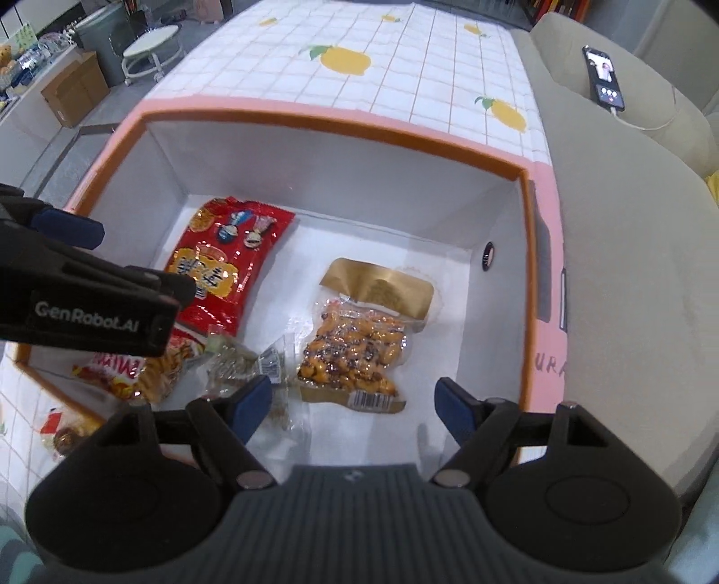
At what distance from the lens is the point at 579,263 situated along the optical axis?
305 mm

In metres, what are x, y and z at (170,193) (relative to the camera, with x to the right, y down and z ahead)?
(-0.175, -0.104, 0.272)

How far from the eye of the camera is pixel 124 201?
0.21m

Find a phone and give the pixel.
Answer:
(604,76)

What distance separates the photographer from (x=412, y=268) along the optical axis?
0.921 feet

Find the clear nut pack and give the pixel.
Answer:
(353, 353)

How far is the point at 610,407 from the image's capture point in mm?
252

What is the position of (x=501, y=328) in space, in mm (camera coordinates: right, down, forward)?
(87, 15, 189)

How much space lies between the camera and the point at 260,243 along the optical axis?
25.5 cm

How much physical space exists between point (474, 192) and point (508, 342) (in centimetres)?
10.8

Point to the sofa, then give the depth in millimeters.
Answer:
(629, 224), 325 millimeters

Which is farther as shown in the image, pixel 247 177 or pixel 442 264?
pixel 442 264

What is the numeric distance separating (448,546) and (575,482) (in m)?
0.03

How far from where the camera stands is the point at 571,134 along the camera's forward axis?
1.267 ft

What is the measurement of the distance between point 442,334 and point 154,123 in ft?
0.95

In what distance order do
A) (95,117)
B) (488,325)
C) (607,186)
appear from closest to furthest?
(488,325), (607,186), (95,117)

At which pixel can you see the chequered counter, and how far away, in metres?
[404,59], 0.408 metres

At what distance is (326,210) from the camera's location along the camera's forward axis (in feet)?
0.92

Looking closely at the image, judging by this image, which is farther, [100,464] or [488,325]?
[488,325]

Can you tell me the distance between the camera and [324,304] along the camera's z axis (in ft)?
0.88

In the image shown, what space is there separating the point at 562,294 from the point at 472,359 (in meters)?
0.14
